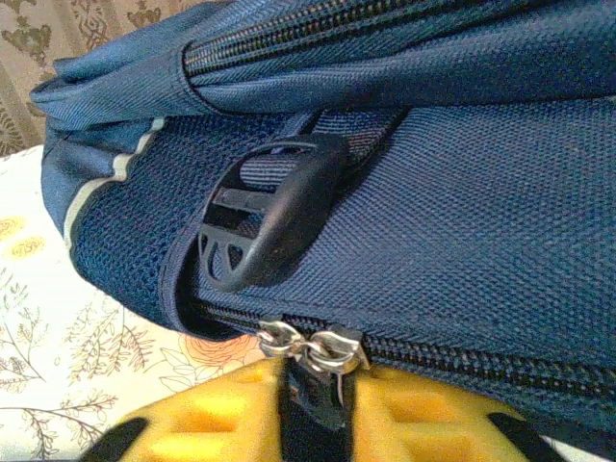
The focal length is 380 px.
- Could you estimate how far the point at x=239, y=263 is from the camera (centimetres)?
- about 8.2 cm
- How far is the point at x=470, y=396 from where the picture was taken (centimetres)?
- about 6.8 cm
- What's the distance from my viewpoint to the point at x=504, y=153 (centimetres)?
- about 7.3 cm
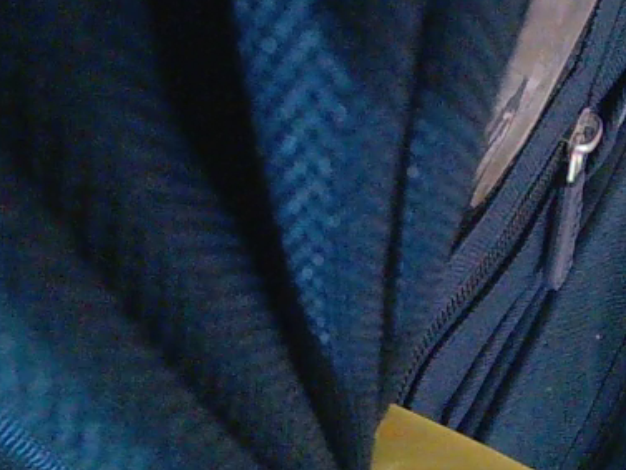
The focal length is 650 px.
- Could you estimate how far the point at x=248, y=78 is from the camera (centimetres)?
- about 5.1 cm
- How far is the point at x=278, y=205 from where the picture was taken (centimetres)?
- about 5.5 cm
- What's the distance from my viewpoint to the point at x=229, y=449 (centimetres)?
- about 5.4 cm
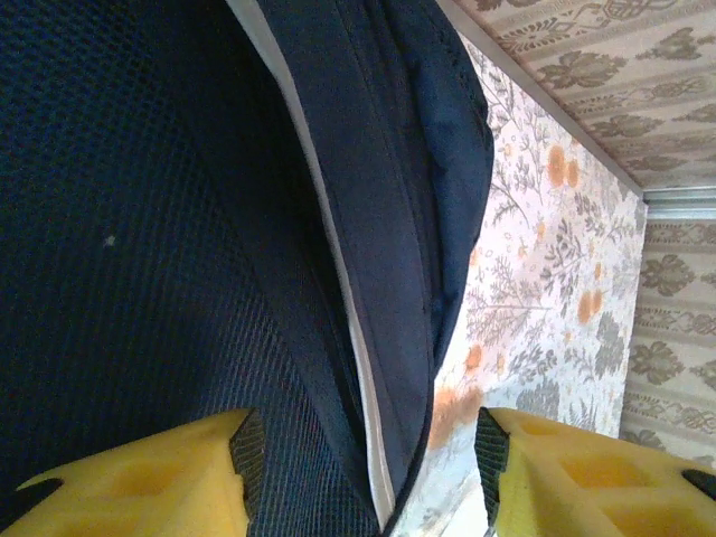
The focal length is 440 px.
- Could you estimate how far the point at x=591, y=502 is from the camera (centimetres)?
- about 5.7 cm
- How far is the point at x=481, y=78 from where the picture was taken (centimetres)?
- about 32.0 cm
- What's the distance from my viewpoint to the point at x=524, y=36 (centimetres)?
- about 35.1 cm
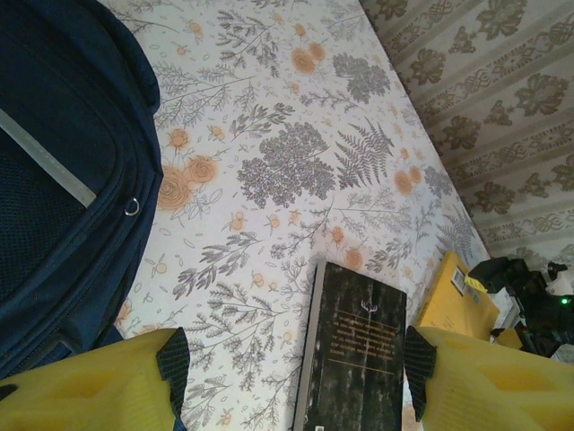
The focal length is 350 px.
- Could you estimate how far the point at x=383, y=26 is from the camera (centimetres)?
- about 68.6 cm
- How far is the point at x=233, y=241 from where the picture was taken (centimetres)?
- about 36.3 cm
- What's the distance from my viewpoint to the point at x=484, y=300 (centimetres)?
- about 56.8 cm
